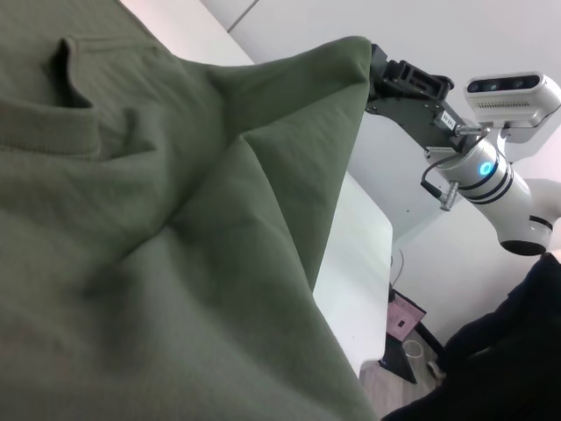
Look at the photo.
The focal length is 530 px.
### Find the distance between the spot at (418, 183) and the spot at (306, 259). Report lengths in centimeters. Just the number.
56.1

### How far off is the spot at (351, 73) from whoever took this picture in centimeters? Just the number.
47.2

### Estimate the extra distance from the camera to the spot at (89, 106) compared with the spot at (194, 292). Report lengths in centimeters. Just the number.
5.7

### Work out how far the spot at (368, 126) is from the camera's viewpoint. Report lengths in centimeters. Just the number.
84.7

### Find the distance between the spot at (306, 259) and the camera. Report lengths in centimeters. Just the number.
34.0

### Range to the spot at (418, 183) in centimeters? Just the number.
85.5

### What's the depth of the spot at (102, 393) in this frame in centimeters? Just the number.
18.2

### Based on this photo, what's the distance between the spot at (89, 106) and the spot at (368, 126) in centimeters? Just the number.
59.5

